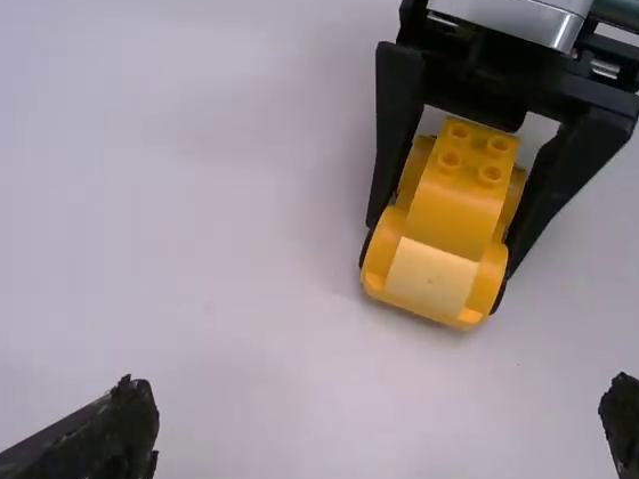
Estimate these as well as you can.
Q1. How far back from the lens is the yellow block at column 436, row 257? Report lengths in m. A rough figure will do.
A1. Approximately 0.17 meters.

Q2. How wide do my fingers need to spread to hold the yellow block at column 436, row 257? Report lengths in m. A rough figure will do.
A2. 0.05 meters or so.

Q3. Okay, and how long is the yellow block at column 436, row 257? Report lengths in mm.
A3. Somewhere around 81 millimeters.

